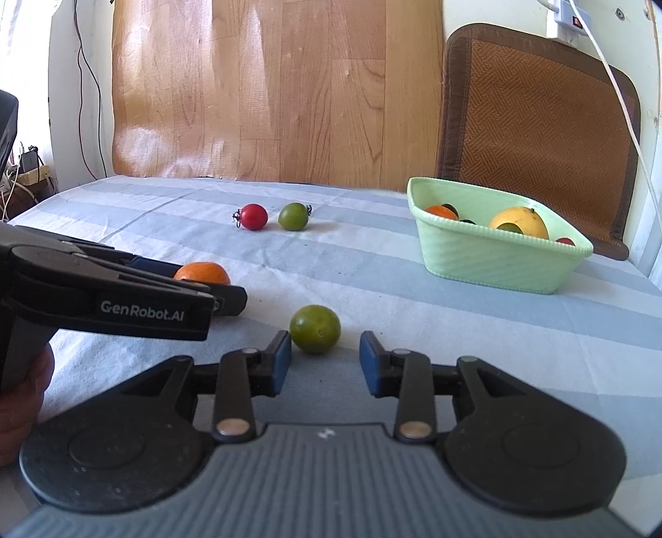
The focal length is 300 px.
Which lies at a shorter distance from the camera: the surface at (86, 282) or the surface at (292, 512)? Format: JSON -> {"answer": "surface at (292, 512)"}
Could you work out the distance between the surface at (425, 226) and the surface at (96, 301) (cm)? Format: JSON -> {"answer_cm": 21.2}
If you measured straight from the surface at (101, 224) to the surface at (292, 512) with a ruler, what would you get (cm)? Format: JSON -> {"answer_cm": 42.9}
Work out how far the surface at (124, 316) is from the surface at (86, 282). (in cm) Format: JSON -> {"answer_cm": 1.9}
